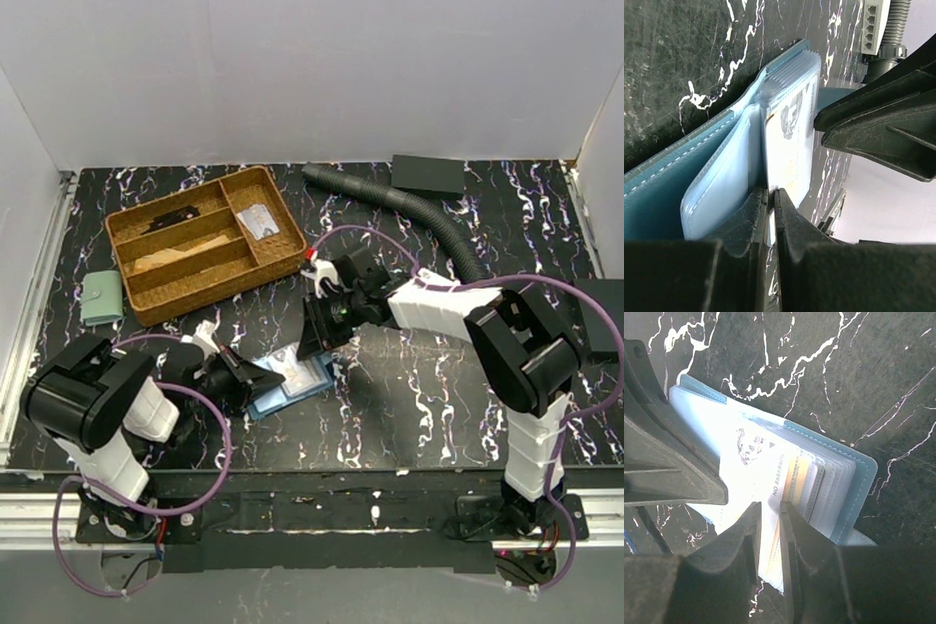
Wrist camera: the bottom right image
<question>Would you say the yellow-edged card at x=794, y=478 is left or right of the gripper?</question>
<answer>right</answer>
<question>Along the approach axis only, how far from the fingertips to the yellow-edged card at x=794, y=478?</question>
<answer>0.9 cm</answer>
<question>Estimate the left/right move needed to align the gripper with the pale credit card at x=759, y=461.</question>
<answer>left 0.7 cm</answer>
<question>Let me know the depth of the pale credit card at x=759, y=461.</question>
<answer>15.9 cm</answer>
